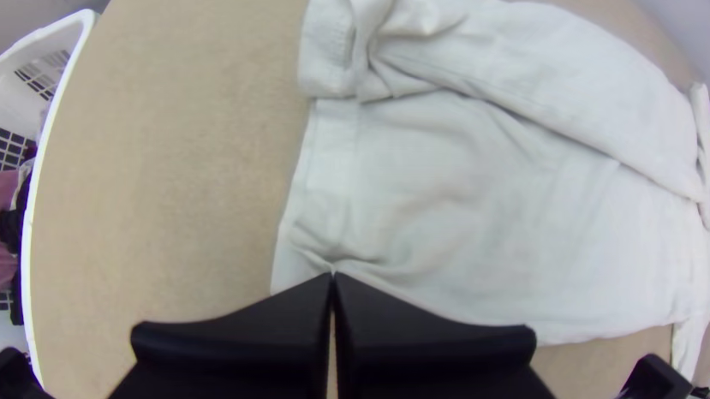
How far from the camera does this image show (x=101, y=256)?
0.128 metres

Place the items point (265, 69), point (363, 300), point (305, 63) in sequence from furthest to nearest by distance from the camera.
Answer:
point (265, 69) → point (305, 63) → point (363, 300)

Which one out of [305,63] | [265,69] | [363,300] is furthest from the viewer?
[265,69]

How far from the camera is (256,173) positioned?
0.142 meters

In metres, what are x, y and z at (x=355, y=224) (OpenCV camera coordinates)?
(0.000, 0.012, 0.137)

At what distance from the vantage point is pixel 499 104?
149 millimetres

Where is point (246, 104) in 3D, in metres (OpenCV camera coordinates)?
(-0.058, -0.052, 0.147)

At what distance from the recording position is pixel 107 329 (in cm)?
12.2

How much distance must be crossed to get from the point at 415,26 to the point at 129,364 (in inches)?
10.04

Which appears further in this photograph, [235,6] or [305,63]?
[235,6]

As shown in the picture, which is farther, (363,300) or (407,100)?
(407,100)

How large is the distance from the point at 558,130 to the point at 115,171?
27.6cm

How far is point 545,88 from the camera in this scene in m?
0.147

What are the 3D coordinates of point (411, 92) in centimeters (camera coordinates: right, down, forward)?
(3.0, -5.5, 14.4)

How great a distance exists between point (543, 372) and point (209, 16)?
0.323 m

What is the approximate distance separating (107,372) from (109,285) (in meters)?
0.065

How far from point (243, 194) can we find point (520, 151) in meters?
0.153

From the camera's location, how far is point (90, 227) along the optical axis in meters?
0.130

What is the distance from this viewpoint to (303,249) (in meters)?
0.135

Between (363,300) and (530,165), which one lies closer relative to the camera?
(363,300)

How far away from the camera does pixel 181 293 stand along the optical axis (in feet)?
0.427

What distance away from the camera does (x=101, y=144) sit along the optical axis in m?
0.138

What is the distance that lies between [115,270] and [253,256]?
9.2 cm
